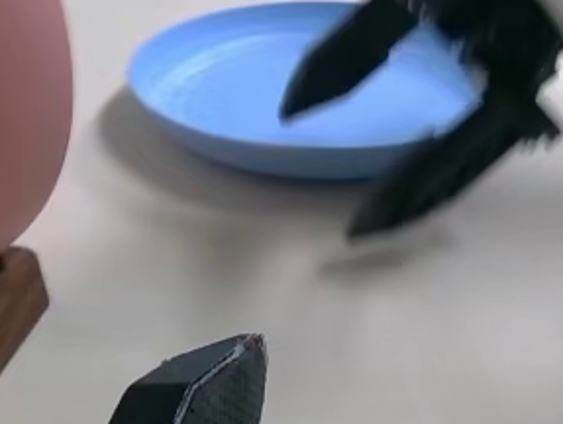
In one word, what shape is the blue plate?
Round
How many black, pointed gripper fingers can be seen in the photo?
Three fingers
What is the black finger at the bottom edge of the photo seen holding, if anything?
Nothing
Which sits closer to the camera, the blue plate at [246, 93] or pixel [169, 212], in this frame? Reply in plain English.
In the depth comparison of the blue plate at [246, 93] and pixel [169, 212], the closer one is pixel [169, 212].
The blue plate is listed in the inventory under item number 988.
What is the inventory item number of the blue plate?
The blue plate's inventory item number is 988.
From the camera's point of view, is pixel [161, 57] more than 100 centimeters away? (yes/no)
no
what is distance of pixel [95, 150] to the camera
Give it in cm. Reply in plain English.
The camera sees pixel [95, 150] at a depth of 39.2 centimeters.
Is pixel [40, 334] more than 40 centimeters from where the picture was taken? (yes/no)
no
